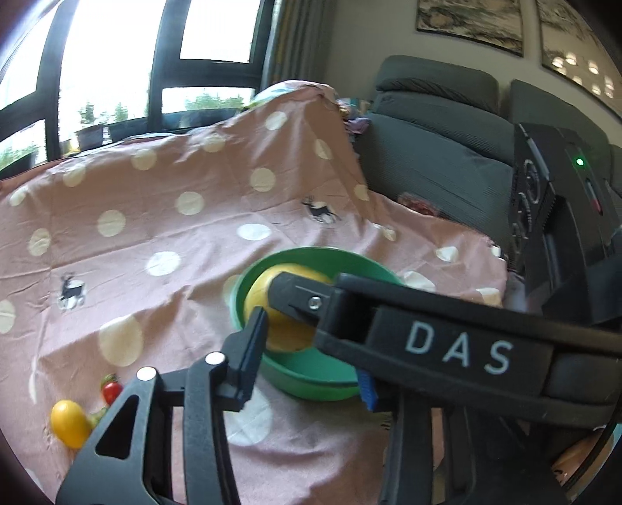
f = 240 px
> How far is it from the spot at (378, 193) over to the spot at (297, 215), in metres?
0.277 m
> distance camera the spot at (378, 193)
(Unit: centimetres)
69.0 cm
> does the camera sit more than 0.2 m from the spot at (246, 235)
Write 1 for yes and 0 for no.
1
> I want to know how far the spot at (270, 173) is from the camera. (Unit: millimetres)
603 mm
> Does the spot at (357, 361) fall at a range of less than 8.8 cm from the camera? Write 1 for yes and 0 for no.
1
